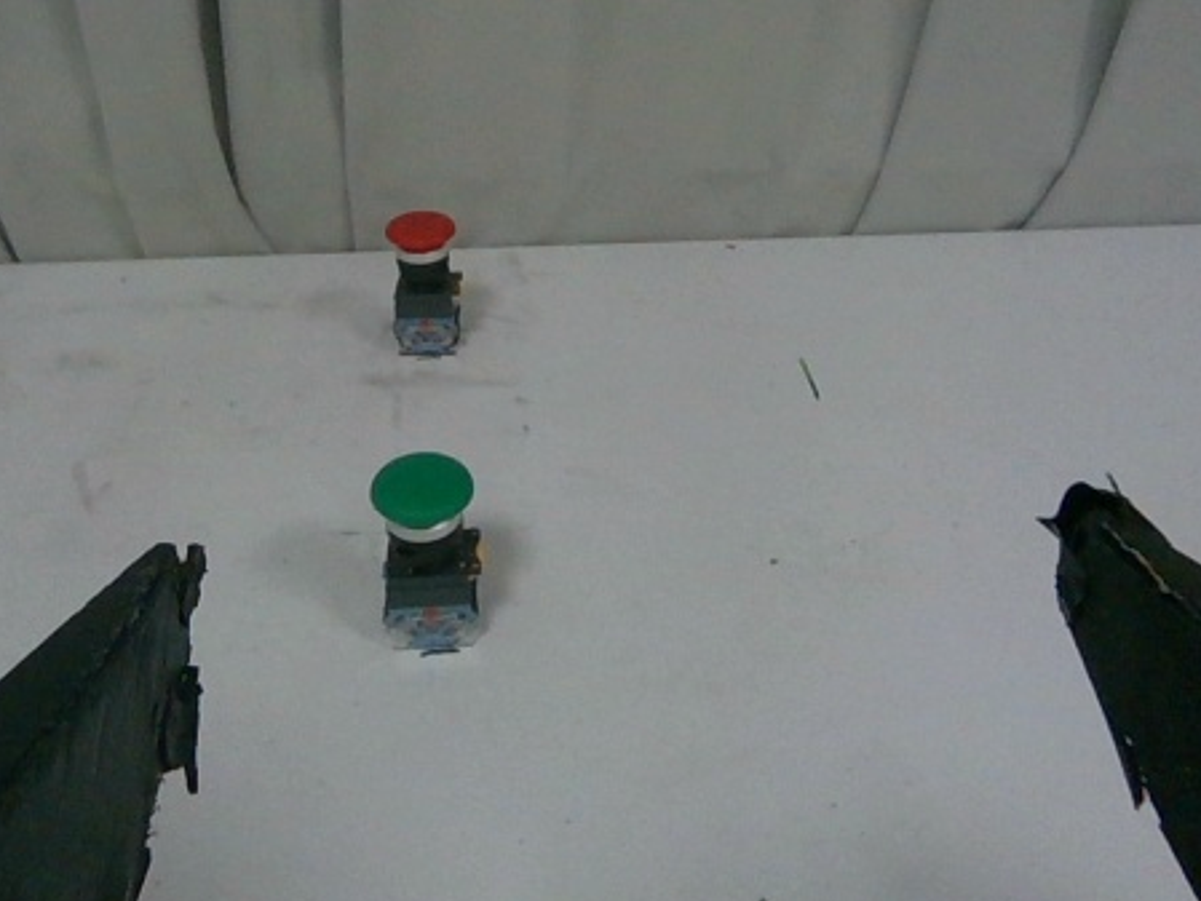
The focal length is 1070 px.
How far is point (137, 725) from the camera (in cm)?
8.7
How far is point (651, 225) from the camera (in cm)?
69.7
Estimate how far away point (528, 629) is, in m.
0.430
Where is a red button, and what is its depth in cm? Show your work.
Position in the image: (418, 231)
Edge pixels: (386, 232), (453, 232)
Apparent span = 453 - 386 = 67 px
Actual span ≈ 3.6 cm
Depth = focal length * actual span / apparent span = 1070 * 3.6 / 67 = 57.5 cm
